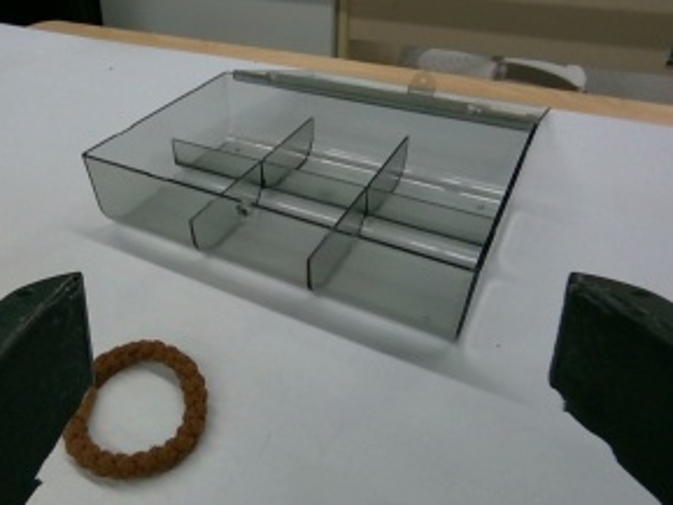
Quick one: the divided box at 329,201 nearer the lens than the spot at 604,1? yes
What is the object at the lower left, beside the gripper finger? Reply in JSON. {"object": "brown braided ring"}
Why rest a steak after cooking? Resting a steak helps it keep more of its juices when it's cut.
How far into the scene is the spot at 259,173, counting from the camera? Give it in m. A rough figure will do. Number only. 0.26
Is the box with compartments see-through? Yes, the box is see-through.
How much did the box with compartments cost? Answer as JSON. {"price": null, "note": "can't tell from the photo"}
